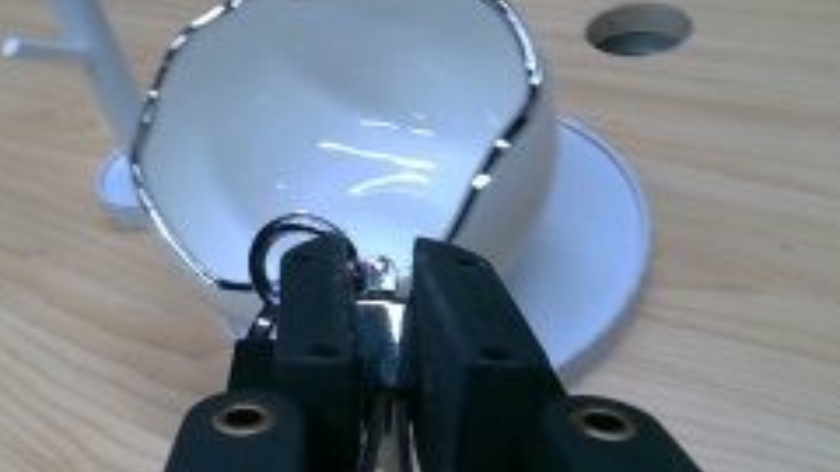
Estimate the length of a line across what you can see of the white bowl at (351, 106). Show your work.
Physical size ≈ 12.9 cm
Edge pixels: (135, 170), (546, 84)
Size in the image = sqrt((546 - 135)^2 + (170 - 84)^2) = 420 px
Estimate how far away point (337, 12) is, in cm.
27.7
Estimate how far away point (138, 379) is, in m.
0.301
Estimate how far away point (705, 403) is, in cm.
23.6
